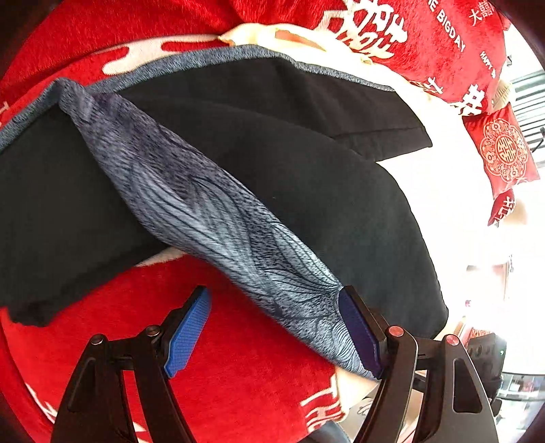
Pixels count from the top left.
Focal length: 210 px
[request] What depth would a depth sensor at the camera report for the spot at (306,123)? (Unit: cm)
[reply] Its depth is about 18.5 centimeters.
[request] Compute the depth of the spot at (420,335) in camera coordinates. (Unit: cm)
[reply] It's about 16.0 centimeters away.
[request] Depth of the spot at (205,187) from the viewer? (Unit: cm)
[reply] 11.6 centimeters from the camera.
[request] Distance between the spot at (420,335) and the spot at (306,123) please
(Unit: cm)
[reply] Roughly 24.8 centimeters.
[request] The spot at (266,185) and the spot at (163,299): distance? (Unit: cm)
[reply] Close to 11.3 centimeters.
[request] Less than 30 centimeters from the camera: is that where the spot at (302,151) is? (Y/N)
[reply] Y.
[request] From the camera, how far is the spot at (163,299)? (Unit: cm)
[reply] It's 13.7 centimeters away.
[request] the depth at the spot at (266,185)? (Unit: cm)
[reply] Depth: 14.0 centimeters.
